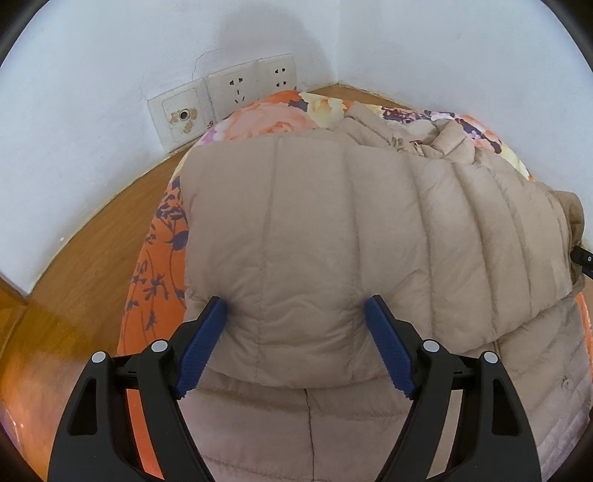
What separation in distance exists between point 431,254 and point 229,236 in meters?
0.115

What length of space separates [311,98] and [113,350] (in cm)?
38.0

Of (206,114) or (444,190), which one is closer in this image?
(444,190)

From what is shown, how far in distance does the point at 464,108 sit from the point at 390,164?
1.173 ft

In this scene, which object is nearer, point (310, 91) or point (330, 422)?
point (330, 422)

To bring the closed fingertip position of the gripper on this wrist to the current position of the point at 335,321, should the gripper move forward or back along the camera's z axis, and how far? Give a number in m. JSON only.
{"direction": "back", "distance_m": 0.027}

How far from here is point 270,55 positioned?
0.284m

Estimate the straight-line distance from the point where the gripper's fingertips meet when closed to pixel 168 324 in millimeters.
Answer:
95

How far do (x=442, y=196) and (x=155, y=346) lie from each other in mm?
176

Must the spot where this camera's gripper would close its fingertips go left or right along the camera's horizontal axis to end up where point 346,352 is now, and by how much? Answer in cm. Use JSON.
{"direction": "right", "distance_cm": 2.5}

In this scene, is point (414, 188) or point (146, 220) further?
point (146, 220)

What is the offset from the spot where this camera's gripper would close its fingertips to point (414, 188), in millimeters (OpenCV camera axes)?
(78, -71, 2)

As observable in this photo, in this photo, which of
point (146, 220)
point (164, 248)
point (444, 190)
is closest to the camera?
point (444, 190)

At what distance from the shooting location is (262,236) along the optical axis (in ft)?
0.384

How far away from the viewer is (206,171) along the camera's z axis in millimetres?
144

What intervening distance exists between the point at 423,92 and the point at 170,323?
0.529m

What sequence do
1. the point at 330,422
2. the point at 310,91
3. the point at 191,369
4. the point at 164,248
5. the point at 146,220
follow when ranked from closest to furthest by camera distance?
the point at 191,369 → the point at 330,422 → the point at 164,248 → the point at 146,220 → the point at 310,91

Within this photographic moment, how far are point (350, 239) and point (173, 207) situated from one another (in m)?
0.167

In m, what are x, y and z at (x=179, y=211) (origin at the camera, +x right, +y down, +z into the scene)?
(-0.109, -0.031, 0.193)

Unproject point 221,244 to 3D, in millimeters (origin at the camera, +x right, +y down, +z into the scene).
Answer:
(-40, 0, 120)

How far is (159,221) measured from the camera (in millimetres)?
185

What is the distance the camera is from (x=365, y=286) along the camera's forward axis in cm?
11.0

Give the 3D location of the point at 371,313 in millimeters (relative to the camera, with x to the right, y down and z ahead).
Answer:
(36, 33, 101)

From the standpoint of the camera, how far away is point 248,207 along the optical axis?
0.125 metres

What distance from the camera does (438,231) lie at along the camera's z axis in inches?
4.69

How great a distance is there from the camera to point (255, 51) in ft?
0.856

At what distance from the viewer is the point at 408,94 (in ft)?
1.152
